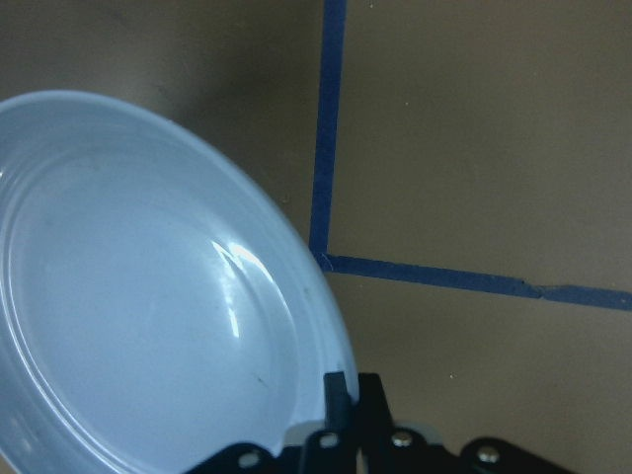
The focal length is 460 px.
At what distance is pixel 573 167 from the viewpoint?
0.210 meters

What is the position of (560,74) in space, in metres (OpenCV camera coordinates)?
(0.106, -0.071, 0.200)

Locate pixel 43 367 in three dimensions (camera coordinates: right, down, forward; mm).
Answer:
(-115, 55, 193)

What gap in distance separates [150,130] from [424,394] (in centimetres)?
19.9

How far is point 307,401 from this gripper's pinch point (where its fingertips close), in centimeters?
1.6

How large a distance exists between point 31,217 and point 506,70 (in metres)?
0.205

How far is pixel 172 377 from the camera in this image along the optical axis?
180mm

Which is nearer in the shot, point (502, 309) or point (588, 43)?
point (588, 43)

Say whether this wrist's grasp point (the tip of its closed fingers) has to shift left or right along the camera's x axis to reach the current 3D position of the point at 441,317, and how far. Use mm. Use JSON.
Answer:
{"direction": "right", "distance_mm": 53}

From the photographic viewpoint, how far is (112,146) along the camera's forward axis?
153mm

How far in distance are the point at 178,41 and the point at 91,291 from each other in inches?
4.97

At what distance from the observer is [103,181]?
0.161 meters

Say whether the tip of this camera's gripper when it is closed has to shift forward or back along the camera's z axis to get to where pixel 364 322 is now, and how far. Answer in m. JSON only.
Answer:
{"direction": "forward", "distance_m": 0.089}

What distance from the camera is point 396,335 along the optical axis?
0.249m

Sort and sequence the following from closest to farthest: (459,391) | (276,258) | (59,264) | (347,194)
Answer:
1. (276,258)
2. (59,264)
3. (347,194)
4. (459,391)

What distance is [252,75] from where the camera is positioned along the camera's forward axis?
222mm

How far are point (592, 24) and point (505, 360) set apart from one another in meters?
0.164

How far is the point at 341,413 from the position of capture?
129mm

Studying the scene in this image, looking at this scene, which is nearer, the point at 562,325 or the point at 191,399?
the point at 191,399

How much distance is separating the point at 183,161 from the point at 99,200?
3.9 cm

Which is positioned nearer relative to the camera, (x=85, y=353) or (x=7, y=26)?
(x=85, y=353)

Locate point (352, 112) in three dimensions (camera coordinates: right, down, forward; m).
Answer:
(0.016, -0.060, 0.219)

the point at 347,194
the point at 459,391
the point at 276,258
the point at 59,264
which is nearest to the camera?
the point at 276,258

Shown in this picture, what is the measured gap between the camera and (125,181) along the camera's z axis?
0.160m

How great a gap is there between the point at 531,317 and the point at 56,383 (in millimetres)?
224

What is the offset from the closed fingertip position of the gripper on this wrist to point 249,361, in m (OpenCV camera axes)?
(-0.037, -0.011, 0.011)

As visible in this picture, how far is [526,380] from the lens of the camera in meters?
0.244
